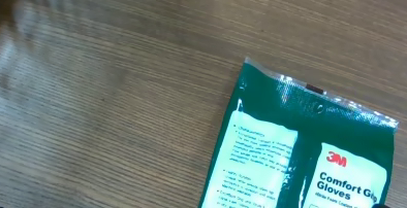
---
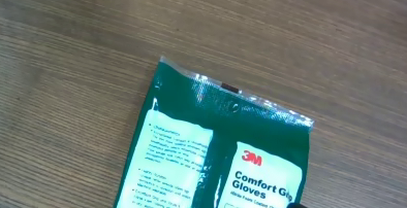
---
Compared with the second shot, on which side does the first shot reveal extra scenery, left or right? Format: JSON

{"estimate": "left"}

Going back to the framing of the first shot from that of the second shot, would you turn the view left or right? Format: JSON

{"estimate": "left"}

